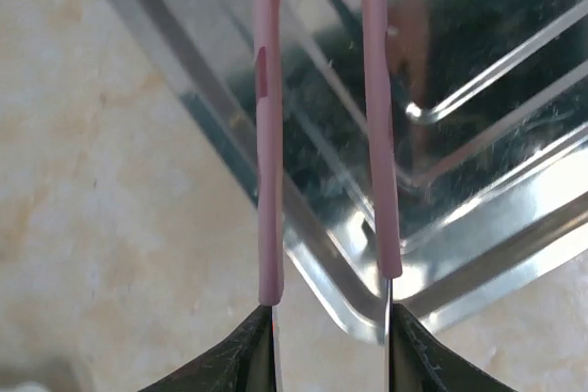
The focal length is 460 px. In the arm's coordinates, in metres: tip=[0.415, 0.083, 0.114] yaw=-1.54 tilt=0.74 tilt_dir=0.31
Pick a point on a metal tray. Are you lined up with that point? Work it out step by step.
Metal tray: at (556, 192)
Where the gripper would land, going straight down: (380, 261)
Error right in the picture ~ 0.080 m
Error up in the picture ~ 0.037 m
Picture right, in the arm's axes = (cos(yaw), sin(yaw)) = (cos(-1.54), sin(-1.54)) = (0.031, -1.000)
Picture up, in the arm's axes = (-sin(yaw), cos(yaw)) = (1.000, 0.031)
Move = error right * picture right + error up * picture up = 0.080 * (0.031, -1.000) + 0.037 * (1.000, 0.031) = (0.039, -0.079) m
New position = tip + move = (0.415, 0.083) + (0.039, -0.079) = (0.454, 0.004) m
Distance to move = sqrt(0.039**2 + (-0.079)**2) = 0.088 m
Lined up (within 0.02 m)? 0.088 >= 0.02, so no
